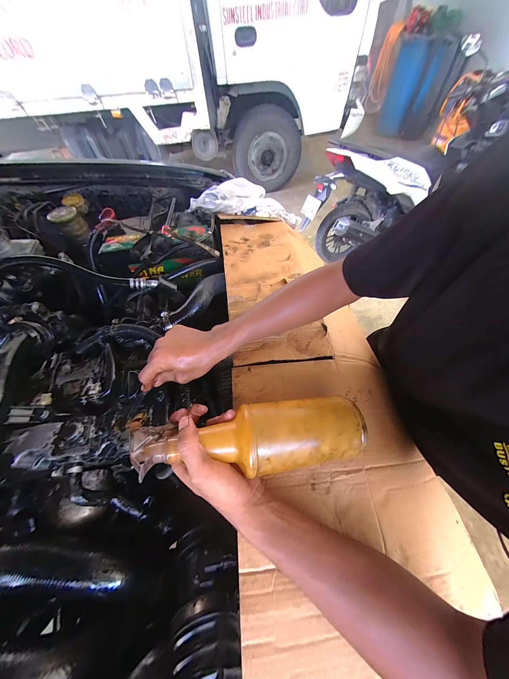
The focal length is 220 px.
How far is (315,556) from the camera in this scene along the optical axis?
238 mm

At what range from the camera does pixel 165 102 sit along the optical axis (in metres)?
1.922

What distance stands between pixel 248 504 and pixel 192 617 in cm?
16.8

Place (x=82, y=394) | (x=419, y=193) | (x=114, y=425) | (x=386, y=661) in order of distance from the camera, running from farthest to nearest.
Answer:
1. (x=419, y=193)
2. (x=82, y=394)
3. (x=114, y=425)
4. (x=386, y=661)

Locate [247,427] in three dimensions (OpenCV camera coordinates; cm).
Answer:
(-0.9, 10.9, 27.0)

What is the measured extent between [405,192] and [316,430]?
90.82 inches

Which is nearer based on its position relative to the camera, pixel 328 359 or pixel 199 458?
pixel 199 458

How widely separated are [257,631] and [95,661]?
0.829 feet

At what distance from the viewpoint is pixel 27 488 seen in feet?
1.570

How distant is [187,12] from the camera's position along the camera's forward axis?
1.419 meters

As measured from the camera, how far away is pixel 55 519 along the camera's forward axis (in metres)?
0.377

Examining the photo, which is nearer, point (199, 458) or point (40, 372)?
point (199, 458)

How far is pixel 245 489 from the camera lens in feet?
0.826

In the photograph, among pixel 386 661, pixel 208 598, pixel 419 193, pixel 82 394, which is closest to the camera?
pixel 386 661

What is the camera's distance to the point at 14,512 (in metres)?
0.469

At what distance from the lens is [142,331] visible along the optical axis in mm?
476

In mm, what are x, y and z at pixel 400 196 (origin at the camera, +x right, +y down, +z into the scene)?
(1204, -1177, 1787)

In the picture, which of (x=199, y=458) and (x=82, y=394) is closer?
(x=199, y=458)

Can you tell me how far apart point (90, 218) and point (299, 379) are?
94.0 centimetres

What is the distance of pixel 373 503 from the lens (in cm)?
31.5

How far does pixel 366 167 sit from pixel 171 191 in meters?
1.633

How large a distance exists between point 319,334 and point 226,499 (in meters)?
0.319

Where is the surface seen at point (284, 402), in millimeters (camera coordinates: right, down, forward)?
(42, 87, 300)
